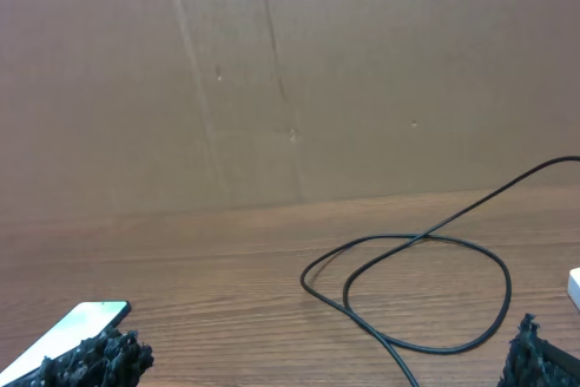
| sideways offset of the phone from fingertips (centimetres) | left by 27 |
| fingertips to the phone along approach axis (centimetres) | 27 |
